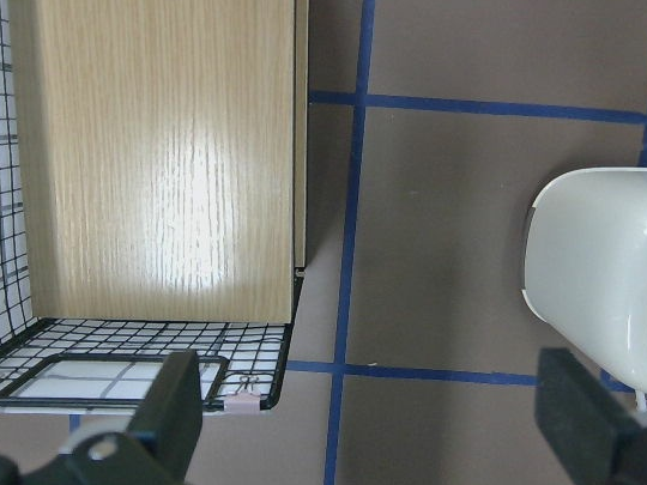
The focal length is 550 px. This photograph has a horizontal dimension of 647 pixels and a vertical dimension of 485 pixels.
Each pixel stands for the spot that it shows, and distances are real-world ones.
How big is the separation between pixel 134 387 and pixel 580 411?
0.294 meters

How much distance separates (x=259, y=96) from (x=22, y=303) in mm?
253

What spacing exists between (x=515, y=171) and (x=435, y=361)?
0.588 feet

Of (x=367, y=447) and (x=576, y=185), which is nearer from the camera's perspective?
(x=576, y=185)

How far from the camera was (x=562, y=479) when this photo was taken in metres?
0.510

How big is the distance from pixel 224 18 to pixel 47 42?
132 millimetres

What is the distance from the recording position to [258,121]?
441mm

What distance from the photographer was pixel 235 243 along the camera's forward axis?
17.70 inches

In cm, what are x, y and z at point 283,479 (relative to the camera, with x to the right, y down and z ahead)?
(-3.7, 21.6, 51.1)

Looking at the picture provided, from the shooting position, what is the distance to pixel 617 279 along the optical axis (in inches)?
13.11

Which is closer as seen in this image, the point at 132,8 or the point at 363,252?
the point at 132,8

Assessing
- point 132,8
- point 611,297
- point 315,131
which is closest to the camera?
point 611,297

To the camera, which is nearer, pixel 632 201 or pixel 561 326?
pixel 632 201

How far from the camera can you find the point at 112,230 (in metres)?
0.425

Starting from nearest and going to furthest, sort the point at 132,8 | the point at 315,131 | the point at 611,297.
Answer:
the point at 611,297, the point at 132,8, the point at 315,131

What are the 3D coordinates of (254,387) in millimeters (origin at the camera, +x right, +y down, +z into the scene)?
(-43, 91, 349)

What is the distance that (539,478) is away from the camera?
0.509m

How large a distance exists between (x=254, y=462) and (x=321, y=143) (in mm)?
294

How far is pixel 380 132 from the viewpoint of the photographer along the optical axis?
467 mm

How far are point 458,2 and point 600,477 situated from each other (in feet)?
1.387

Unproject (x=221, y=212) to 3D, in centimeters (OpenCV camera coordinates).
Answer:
(-8.2, -2.4, 44.2)

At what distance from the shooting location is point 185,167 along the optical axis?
1.404ft

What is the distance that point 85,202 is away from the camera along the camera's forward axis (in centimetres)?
42.1
